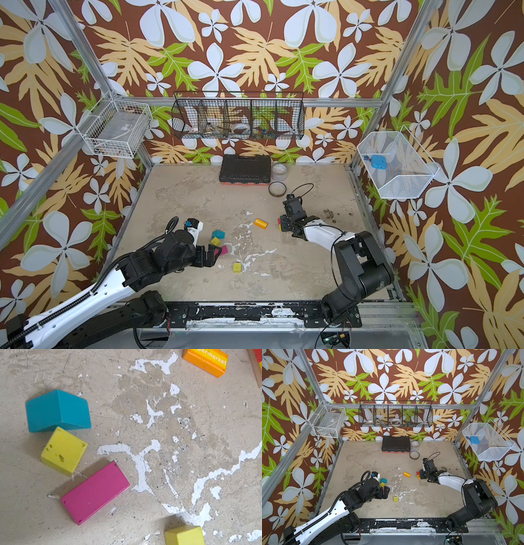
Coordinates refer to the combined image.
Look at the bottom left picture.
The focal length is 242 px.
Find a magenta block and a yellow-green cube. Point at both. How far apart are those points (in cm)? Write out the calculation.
Magenta block: at (95, 492), depth ≈ 22.8 cm
Yellow-green cube: at (63, 449), depth ≈ 20.9 cm
Gap across the image ≈ 4.4 cm
Depth gap = 22.8 − 20.9 = 1.9 cm
Straight-line distance = √(gap across the image² + depth gap²) = √(4.4² + 1.9²) = 4.8 cm
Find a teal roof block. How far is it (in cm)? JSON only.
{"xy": [57, 411], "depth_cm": 21.6}
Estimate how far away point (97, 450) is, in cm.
25.1
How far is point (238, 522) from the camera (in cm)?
30.1
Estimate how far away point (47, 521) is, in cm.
22.1
